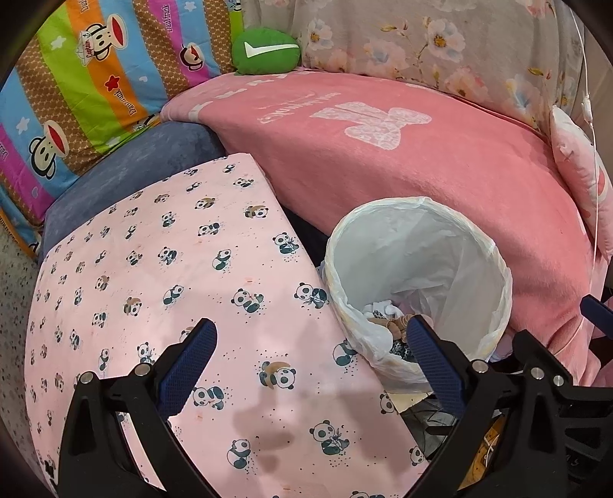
viewer distance to the spot at pixel (x=432, y=212) ... 316 millimeters
greater camera distance (the spot at pixel (x=156, y=257), the spot at pixel (x=454, y=100)) ... The spot at pixel (x=454, y=100)
the spot at pixel (x=445, y=172) camera distance ... 327 millimeters
the panda-print cloth at (x=153, y=268) observed depth ... 280 millimeters
the spot at pixel (x=262, y=61) depth estimate ... 854 millimeters
dist the spot at pixel (x=445, y=172) to the panda-print cloth at (x=153, y=268) ... 473 millimeters
